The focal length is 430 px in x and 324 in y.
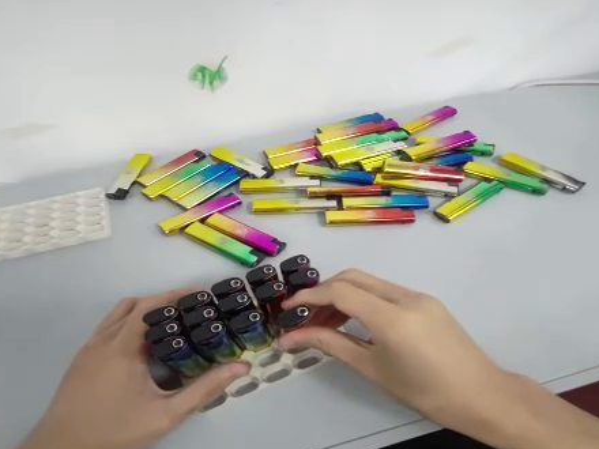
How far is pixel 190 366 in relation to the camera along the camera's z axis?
0.994ft

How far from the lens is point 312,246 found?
1.252 feet

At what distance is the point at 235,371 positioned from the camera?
274 millimetres

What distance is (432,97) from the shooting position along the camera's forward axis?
52.5 cm

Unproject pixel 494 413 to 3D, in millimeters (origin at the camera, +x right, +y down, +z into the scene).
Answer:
(97, 123, 223)

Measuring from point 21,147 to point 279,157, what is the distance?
27.3 centimetres

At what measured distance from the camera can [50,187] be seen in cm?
46.4

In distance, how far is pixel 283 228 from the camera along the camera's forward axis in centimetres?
39.2

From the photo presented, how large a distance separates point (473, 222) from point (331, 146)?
0.567 ft

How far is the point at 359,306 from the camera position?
0.235 meters

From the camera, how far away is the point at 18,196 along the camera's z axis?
464 millimetres

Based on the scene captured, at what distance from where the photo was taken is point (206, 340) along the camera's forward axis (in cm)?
25.3

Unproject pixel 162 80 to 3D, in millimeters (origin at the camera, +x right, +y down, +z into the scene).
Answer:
(-136, -191, 418)

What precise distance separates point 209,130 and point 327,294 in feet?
1.016

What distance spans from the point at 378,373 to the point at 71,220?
32.7 centimetres

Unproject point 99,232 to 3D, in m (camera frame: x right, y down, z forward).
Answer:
(-0.183, 0.008, 0.398)
